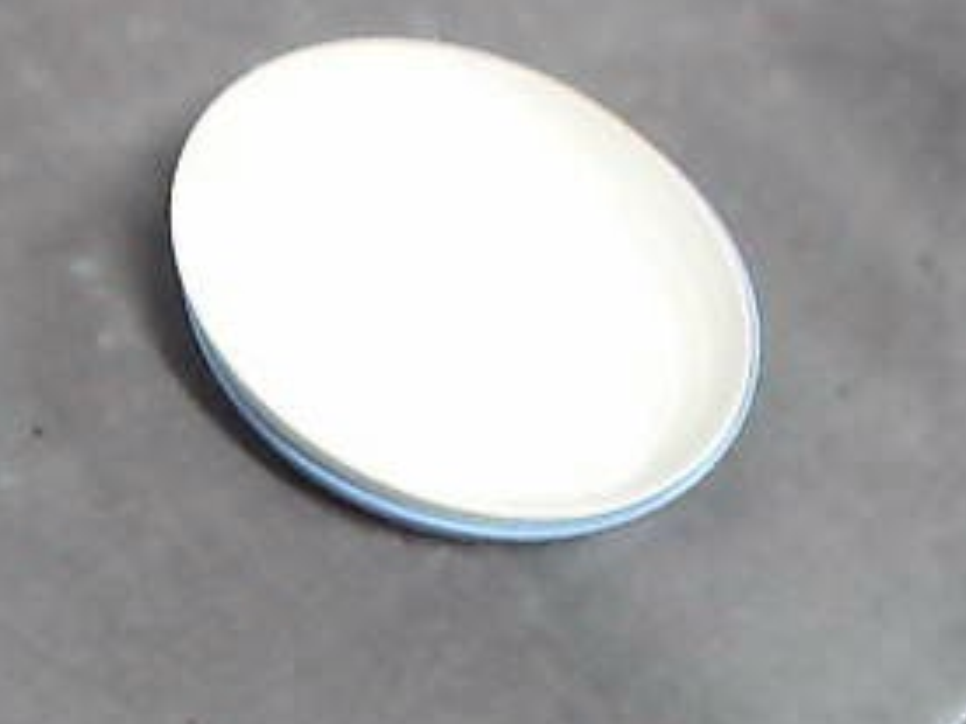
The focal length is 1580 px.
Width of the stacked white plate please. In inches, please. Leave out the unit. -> 7.8
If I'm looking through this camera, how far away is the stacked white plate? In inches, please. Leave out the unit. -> 21.8
